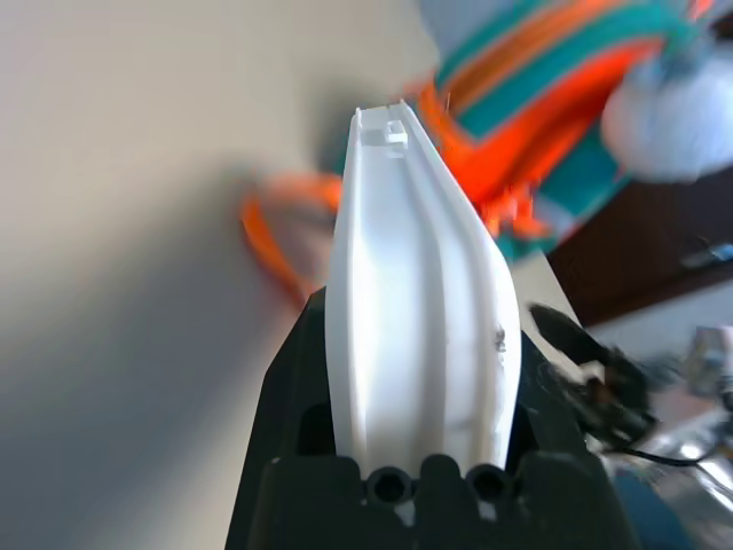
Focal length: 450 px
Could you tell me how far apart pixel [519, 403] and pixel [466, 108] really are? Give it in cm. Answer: 25.4
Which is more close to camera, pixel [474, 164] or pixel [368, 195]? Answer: pixel [368, 195]
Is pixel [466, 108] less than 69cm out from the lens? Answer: Yep
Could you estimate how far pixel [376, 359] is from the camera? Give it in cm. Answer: 7.7
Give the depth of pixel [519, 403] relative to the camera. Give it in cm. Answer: 7.8
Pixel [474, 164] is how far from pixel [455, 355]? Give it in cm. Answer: 25.6
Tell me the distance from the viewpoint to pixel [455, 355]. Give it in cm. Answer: 7.6
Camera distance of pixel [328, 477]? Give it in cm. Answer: 6.2
